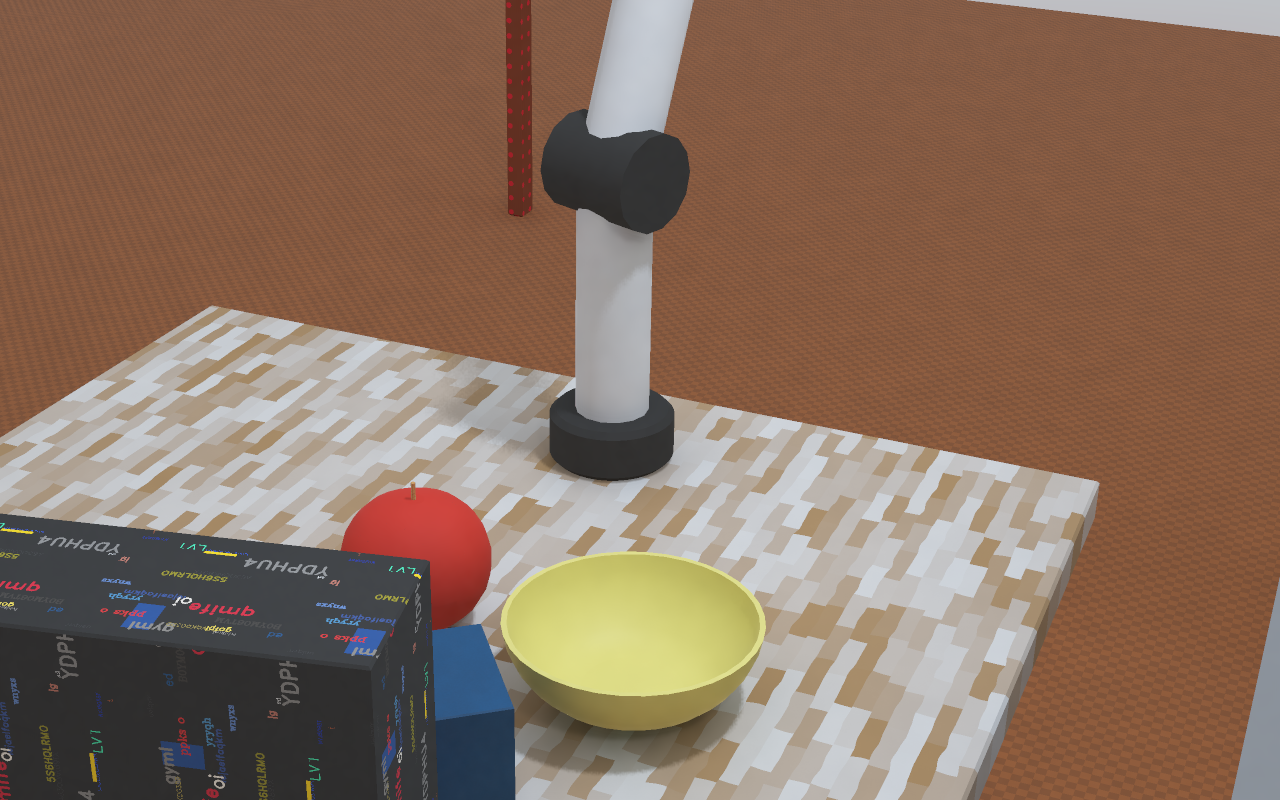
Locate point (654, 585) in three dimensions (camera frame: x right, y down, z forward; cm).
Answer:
(0.8, 10.3, 104.7)

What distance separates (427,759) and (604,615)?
0.49m

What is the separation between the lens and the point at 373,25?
4.80 meters

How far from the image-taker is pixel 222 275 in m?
3.30

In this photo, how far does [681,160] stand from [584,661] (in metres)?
0.32

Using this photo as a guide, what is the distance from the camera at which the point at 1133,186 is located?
3807 millimetres

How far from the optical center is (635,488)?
3.965 ft

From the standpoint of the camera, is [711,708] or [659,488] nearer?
[711,708]

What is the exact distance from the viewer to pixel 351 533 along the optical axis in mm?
1030

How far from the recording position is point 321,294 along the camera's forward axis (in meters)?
3.23

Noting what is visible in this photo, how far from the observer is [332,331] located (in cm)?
141.9

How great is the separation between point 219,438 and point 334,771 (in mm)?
790

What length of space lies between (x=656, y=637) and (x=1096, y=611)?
57.25 inches

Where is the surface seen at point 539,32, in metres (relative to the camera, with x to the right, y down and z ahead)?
(-0.253, -0.926, 4.766)

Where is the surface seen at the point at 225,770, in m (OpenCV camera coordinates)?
(-0.111, 0.099, 0.505)

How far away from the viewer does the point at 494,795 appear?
0.90 meters

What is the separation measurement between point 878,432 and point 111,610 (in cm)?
235.5

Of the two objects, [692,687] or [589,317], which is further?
[589,317]

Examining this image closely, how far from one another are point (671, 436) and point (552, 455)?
0.08 m

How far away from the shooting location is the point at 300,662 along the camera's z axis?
48.5 cm

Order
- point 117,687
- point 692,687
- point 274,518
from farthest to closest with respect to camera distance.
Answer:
point 274,518
point 692,687
point 117,687

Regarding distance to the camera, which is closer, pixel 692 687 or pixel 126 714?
pixel 126 714

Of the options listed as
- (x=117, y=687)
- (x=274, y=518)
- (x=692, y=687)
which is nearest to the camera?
(x=117, y=687)
